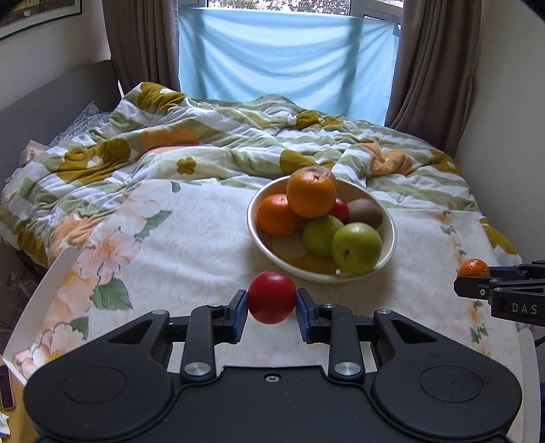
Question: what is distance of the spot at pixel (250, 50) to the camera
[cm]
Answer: 119.5 cm.

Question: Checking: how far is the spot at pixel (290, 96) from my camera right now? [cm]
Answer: 136.6 cm.

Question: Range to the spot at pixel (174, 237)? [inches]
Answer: 13.1 in.

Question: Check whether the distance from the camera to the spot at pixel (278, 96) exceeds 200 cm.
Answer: No.

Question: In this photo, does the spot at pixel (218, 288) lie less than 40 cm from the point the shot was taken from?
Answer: Yes.

